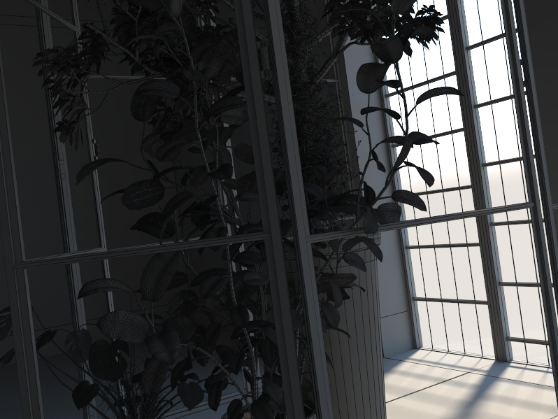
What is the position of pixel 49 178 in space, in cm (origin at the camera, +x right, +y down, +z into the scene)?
(-263, -35, 705)

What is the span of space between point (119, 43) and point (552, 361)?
82.7 inches

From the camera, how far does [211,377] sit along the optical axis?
2230 mm

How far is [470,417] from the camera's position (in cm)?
340

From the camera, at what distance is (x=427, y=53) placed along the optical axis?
4.74m

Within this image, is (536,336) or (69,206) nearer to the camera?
(69,206)

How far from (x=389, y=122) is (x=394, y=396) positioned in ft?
7.45

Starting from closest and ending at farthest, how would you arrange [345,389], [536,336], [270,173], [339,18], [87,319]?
[270,173] < [339,18] < [345,389] < [536,336] < [87,319]

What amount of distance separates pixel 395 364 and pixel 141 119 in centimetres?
290

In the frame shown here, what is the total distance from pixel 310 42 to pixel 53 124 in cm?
172

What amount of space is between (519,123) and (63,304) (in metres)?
5.93

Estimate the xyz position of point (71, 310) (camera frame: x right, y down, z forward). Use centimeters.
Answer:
(-124, 60, 370)

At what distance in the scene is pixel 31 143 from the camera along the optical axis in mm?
6974

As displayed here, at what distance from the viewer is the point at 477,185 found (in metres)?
4.45

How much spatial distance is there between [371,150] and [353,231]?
298 mm

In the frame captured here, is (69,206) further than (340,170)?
Yes

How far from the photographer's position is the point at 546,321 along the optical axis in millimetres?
2341

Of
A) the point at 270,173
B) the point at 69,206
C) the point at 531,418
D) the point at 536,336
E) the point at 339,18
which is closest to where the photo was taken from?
the point at 270,173

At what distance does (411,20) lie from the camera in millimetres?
2485

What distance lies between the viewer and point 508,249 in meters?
4.33

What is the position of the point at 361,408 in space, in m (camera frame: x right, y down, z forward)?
(0.37, 0.89, 2.79)

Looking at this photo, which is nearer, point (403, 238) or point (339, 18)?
point (339, 18)

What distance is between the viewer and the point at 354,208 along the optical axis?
2420 millimetres
